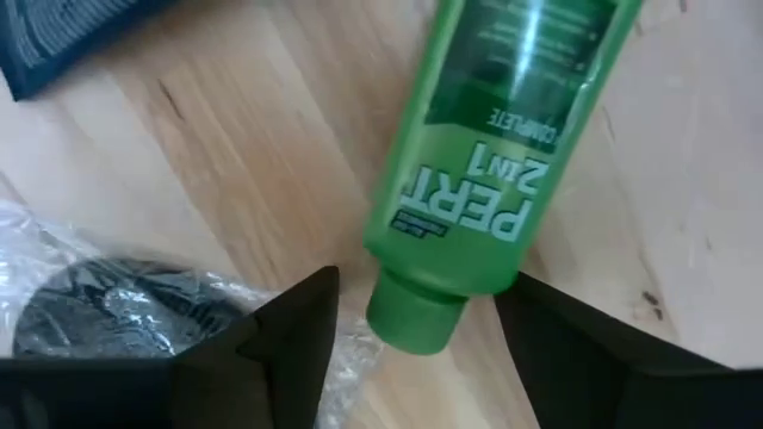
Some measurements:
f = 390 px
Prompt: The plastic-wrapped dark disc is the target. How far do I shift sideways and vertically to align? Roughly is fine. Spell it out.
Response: Eighty-nine millimetres to the left, then nine millimetres down.

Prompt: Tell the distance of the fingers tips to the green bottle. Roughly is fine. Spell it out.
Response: Forty-nine millimetres.

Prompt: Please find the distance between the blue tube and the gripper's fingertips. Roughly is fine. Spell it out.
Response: One hundred six millimetres.

